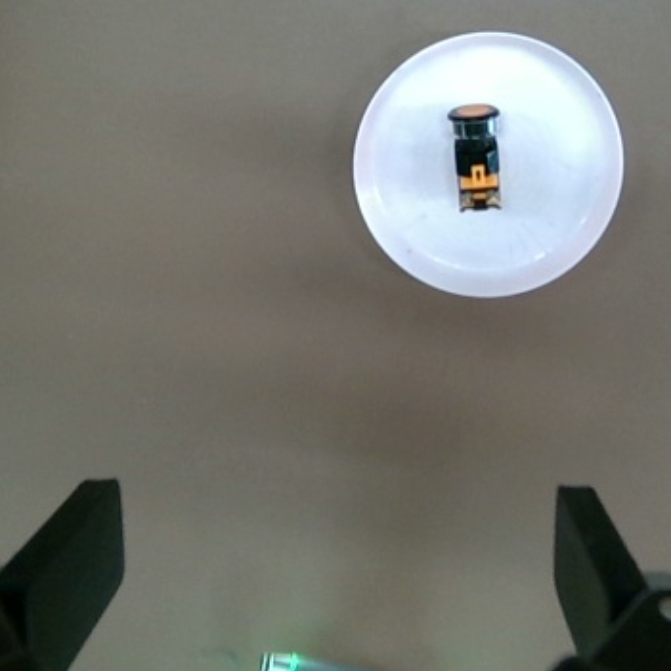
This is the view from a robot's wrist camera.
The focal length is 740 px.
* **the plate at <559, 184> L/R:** right
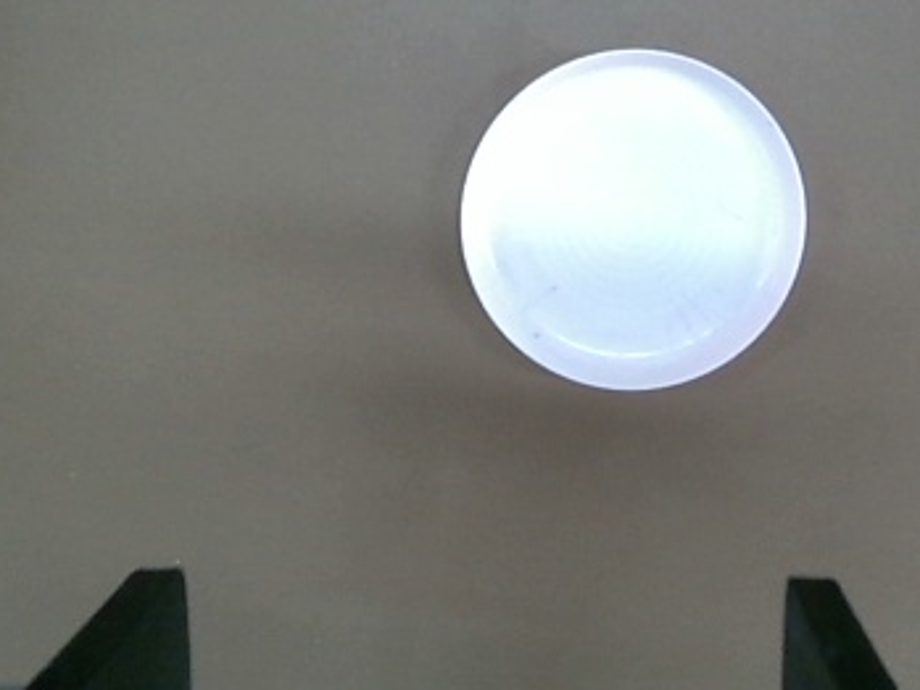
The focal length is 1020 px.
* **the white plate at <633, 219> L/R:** right
